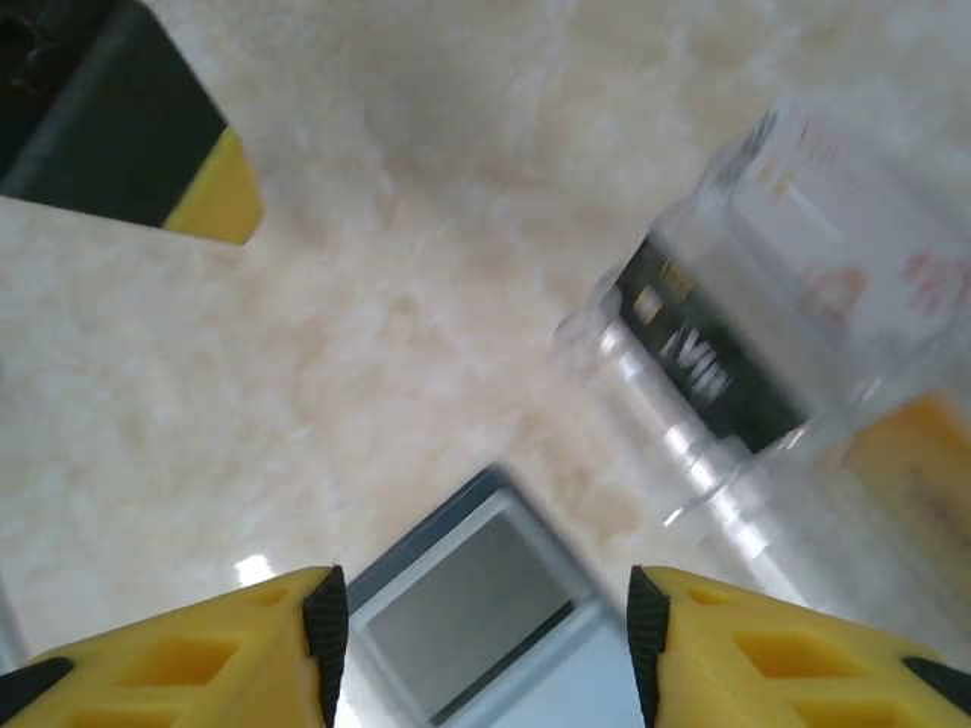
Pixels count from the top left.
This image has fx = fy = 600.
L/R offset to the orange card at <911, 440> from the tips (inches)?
5.5 in right
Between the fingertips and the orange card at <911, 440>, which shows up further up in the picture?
the orange card at <911, 440>
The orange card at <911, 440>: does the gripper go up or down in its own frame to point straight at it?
down
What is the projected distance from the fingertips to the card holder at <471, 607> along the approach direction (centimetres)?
12.5 cm
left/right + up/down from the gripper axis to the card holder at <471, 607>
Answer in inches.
0.3 in left; 5.5 in down
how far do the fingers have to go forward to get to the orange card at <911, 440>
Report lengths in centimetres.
9.4 cm
